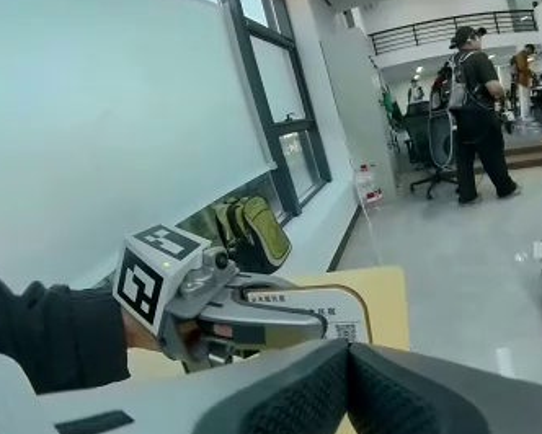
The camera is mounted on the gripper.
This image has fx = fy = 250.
**Question:** Report the depth value at the spot at pixel <537, 242>. Measure in meters. Roughly is fine. Just the number.
**Answer:** 0.9

**Question:** Tell me the distance from the viewpoint to the point located at <330, 330>. Measure in meters. Roughly is fine. Just the number.
**Answer:** 0.2

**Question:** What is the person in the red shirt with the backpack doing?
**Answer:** Their shirt is black, not red; they're standing or walking.

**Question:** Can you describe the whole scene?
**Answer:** In the foreground, a dark-sleeved arm reaches in with a grey gripper carrying a marker cube, near a yellow board with a label and a QR code, while dark gripper jaws show at the bottom edge. A green and black bag sits by a dark-framed window, next to a large pale panel. Further back, on a shiny light floor, a person in black with a backpack is near an office chair, and there's a railing higher up.

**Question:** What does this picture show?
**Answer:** A hand-held gripper with a black-and-white marker cube on it is next to a yellow board with a printed label, in a bright indoor space with people in the background.

**Question:** Which sits closer to the camera, the spot at pixel <325, 101> or the spot at pixel <495, 118>, in this frame?
**Answer:** spot at pixel <495, 118>

**Question:** camera to the spot at pixel <469, 56> distance pls
Measure in meters. Roughly is fine. Just the number.
**Answer:** 1.2

